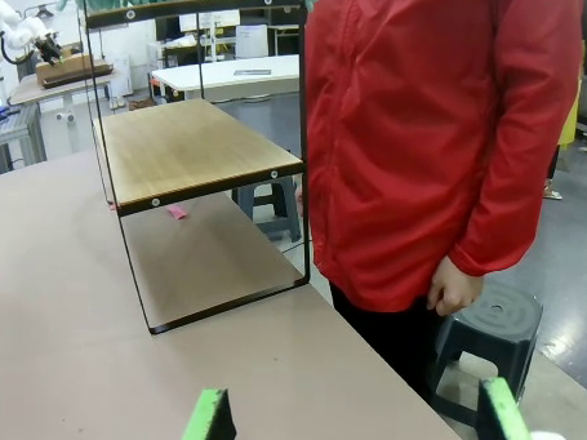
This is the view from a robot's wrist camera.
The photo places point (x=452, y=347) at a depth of 1.24 m.
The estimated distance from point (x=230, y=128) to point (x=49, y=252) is 0.35 m.
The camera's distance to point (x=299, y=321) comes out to 0.52 m.
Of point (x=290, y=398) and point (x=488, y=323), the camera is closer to point (x=290, y=398).
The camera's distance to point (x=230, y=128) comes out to 0.64 m.
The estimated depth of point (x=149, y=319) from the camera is 0.53 m.
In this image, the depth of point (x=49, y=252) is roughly 0.67 m.
